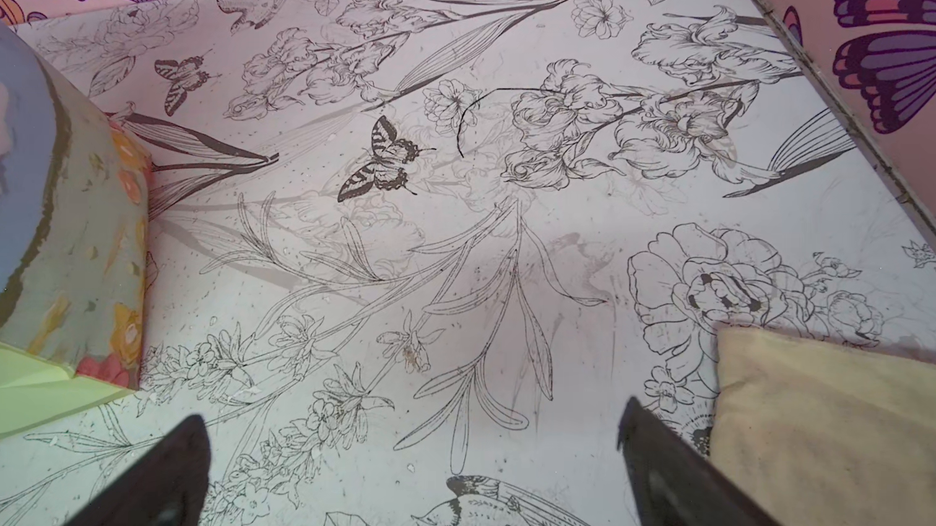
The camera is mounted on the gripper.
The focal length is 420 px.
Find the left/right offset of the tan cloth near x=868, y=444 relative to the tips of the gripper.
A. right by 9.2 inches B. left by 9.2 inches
A
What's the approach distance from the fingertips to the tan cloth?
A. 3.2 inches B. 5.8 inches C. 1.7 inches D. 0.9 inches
A
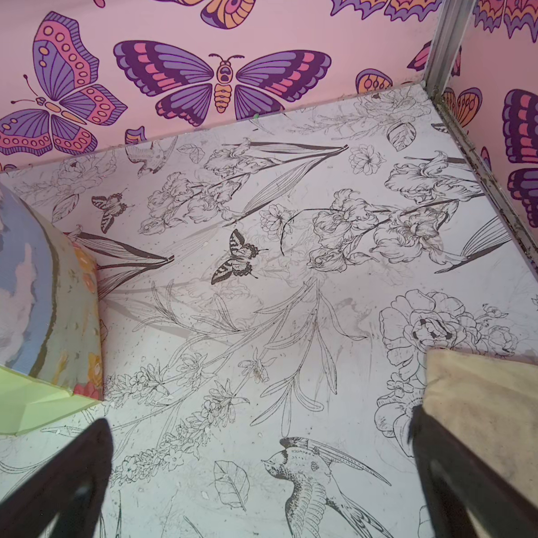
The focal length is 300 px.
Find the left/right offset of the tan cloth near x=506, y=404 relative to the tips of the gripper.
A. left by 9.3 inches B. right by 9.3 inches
B
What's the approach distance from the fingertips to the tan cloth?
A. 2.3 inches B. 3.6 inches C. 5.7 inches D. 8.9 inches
C
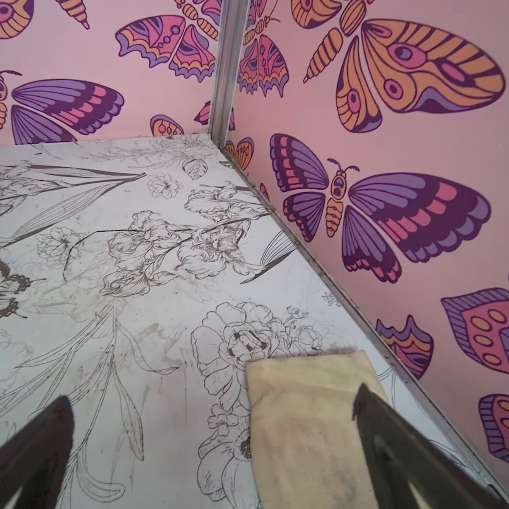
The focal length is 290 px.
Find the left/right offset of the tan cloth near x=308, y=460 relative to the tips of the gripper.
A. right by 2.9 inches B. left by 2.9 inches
A
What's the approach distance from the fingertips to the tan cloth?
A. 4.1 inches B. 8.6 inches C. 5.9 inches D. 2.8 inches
D
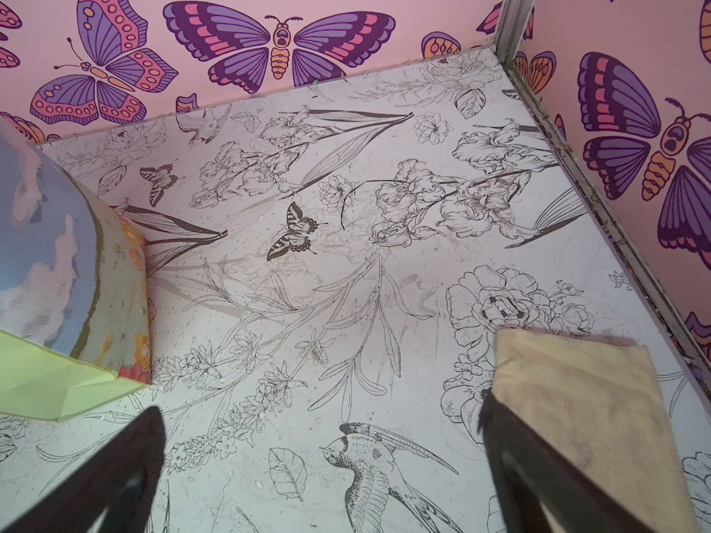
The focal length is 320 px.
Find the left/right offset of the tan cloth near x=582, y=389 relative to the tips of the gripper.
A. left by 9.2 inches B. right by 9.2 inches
B
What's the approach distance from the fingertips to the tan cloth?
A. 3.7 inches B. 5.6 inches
B
